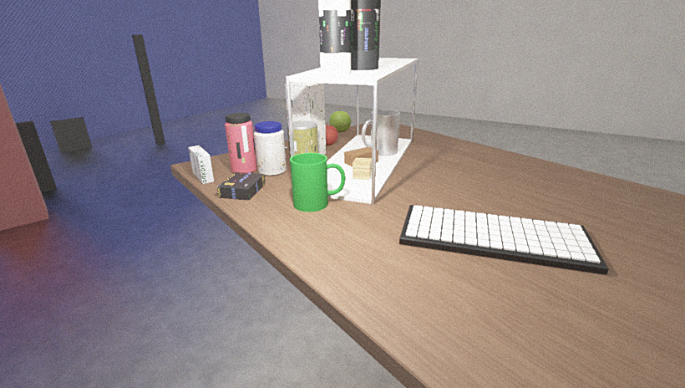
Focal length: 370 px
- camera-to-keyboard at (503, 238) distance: 60.3 centimeters
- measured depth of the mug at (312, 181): 70.5 centimeters
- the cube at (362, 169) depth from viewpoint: 84.7 centimeters
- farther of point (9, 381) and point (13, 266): point (13, 266)
